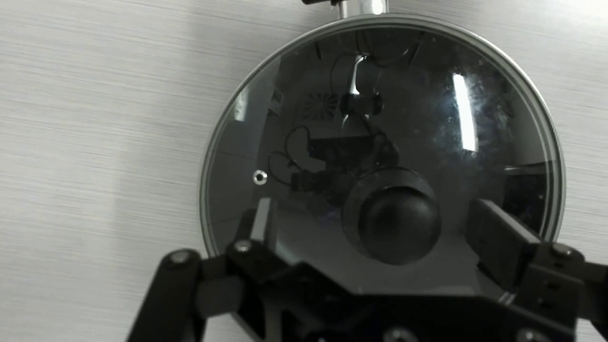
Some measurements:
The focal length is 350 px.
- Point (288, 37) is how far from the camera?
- 32.8 centimeters
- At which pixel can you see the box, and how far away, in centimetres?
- No box visible
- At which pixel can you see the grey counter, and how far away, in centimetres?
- (95, 143), 34.7 centimeters
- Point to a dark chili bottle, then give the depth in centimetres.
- Not visible
